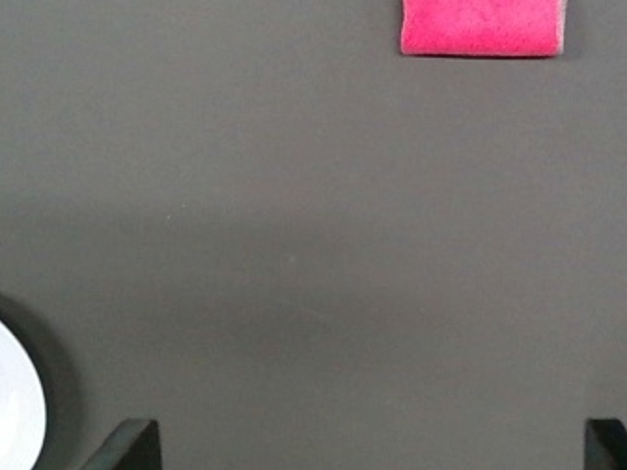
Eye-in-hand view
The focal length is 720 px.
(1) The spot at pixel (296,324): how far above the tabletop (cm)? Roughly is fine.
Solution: 0 centimetres
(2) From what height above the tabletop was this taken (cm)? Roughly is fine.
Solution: 57 centimetres
